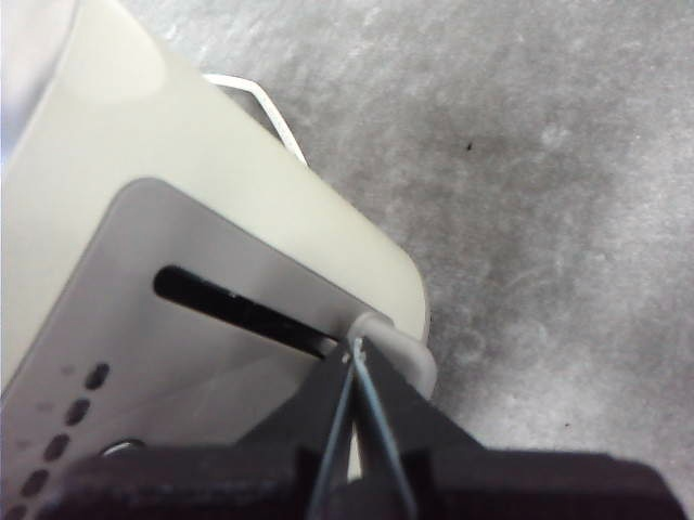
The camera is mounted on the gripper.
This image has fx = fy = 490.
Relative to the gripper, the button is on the right.
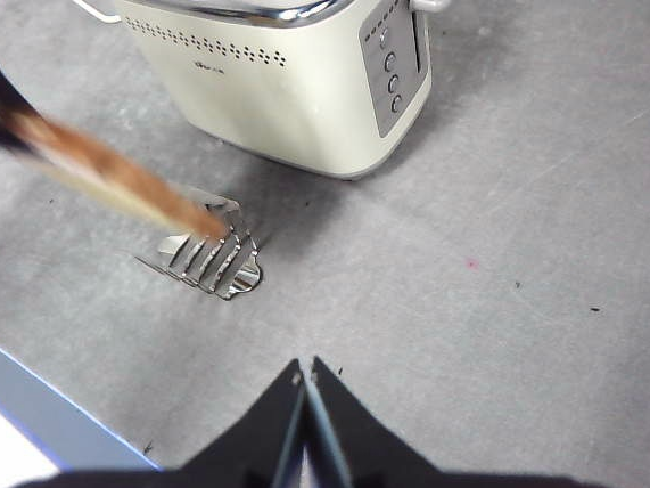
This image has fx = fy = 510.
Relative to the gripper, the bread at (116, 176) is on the left.
